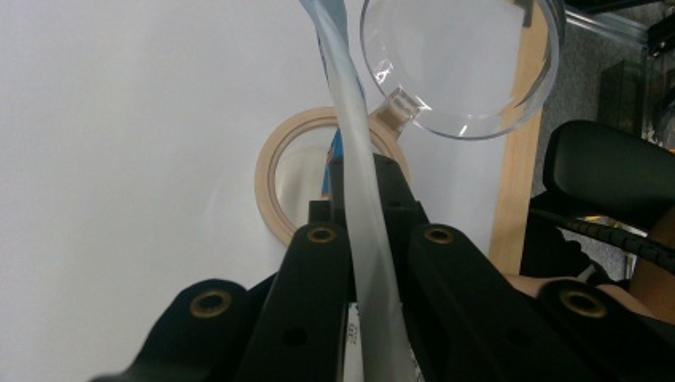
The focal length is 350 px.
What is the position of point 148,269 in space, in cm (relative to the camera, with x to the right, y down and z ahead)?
(-13.0, 5.4, 23.7)

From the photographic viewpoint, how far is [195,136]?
257 millimetres

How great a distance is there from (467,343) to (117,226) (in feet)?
0.830

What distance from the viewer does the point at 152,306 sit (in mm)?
234

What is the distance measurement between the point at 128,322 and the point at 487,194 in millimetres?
289

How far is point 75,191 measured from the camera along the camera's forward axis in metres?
0.237

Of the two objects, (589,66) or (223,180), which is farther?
(589,66)

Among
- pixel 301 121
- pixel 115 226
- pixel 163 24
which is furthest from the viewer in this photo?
pixel 163 24

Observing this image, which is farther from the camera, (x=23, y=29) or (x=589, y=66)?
(x=589, y=66)

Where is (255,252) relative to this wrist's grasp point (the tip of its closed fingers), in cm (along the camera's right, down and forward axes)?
(-6.4, 4.9, 14.4)

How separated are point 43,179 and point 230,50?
16.0 cm

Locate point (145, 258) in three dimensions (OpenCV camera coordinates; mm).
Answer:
(-133, 46, 238)

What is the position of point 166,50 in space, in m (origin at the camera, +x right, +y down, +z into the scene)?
(-0.131, -0.109, 0.263)

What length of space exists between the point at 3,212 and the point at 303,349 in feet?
0.916

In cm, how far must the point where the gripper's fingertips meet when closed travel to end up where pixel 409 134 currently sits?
19.4

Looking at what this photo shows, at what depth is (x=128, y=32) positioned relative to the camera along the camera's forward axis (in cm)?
26.0

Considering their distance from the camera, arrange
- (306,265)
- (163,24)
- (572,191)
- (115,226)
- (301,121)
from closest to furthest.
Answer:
(306,265) → (301,121) → (115,226) → (163,24) → (572,191)

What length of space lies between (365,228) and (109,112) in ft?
0.808

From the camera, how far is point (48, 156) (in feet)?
0.779

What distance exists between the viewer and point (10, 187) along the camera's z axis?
0.756ft

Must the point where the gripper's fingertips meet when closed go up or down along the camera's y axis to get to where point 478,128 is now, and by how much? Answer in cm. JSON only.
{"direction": "up", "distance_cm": 2.3}

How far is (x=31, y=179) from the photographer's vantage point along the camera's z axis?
9.19 inches

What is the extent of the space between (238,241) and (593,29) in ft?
4.708

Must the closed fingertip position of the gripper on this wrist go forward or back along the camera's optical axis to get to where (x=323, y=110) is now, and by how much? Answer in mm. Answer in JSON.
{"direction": "forward", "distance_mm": 69}

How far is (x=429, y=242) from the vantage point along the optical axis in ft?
0.246

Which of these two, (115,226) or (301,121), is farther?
(115,226)

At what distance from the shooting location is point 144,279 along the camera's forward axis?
0.236 meters
